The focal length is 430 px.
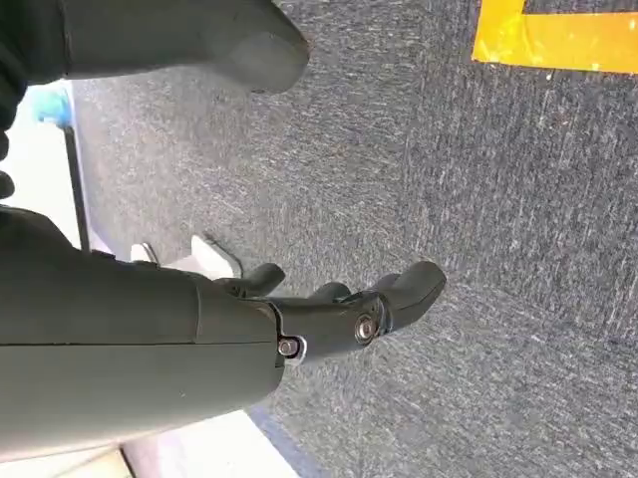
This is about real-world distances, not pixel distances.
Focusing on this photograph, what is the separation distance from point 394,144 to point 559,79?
0.871 feet

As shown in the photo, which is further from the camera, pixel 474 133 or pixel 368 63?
pixel 368 63

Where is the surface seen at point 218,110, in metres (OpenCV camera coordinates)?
(-0.266, -0.342, 1.147)

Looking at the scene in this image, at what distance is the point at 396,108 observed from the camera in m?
0.69

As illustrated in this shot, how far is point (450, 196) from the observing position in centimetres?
64.1

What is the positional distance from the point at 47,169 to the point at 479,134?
284.6 centimetres

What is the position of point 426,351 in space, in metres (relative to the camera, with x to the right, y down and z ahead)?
(0.184, 0.193, 0.737)

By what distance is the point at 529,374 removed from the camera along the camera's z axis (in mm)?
596

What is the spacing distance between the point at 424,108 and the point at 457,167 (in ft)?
0.34

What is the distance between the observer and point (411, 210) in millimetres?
705

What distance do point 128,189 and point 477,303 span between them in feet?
5.62

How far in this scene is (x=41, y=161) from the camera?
2.67m

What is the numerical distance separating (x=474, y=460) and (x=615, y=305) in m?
0.37

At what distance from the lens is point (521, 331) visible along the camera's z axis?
1.948 ft

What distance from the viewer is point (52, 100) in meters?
2.74

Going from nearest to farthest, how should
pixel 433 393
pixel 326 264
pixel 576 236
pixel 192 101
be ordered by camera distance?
pixel 576 236 < pixel 433 393 < pixel 326 264 < pixel 192 101

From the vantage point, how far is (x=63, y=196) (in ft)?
8.84

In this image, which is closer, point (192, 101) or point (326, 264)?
point (326, 264)

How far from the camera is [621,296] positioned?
489mm

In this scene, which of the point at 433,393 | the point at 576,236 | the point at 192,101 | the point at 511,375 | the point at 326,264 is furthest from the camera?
the point at 192,101

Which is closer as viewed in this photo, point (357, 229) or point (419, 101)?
point (419, 101)

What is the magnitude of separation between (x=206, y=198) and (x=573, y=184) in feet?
3.37

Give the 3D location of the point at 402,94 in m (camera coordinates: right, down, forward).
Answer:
(0.130, -0.227, 0.675)
